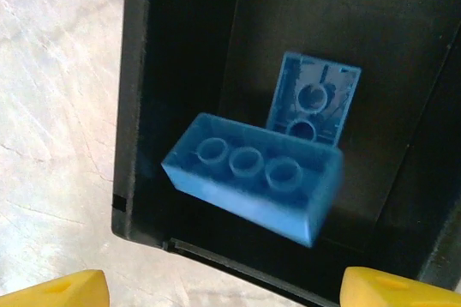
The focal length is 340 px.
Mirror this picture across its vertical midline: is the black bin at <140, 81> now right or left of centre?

right

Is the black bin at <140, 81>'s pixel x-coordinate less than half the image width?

yes

